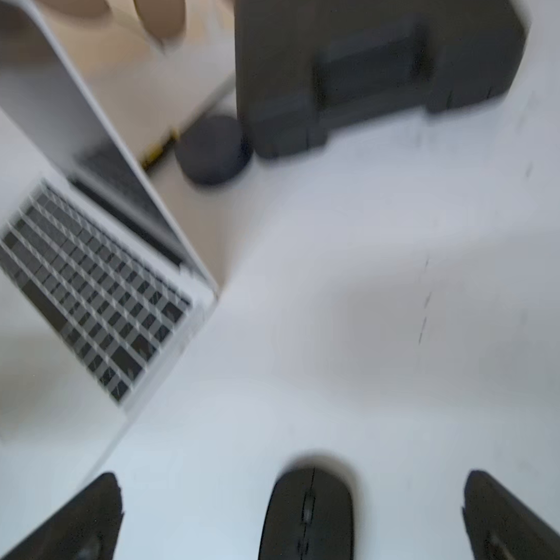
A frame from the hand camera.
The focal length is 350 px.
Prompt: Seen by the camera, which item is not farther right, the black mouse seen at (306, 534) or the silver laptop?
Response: the silver laptop

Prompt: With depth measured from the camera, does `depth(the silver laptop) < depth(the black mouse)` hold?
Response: no

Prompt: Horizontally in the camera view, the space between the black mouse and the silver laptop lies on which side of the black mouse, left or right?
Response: left

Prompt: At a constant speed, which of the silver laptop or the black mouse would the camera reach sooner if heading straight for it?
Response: the black mouse

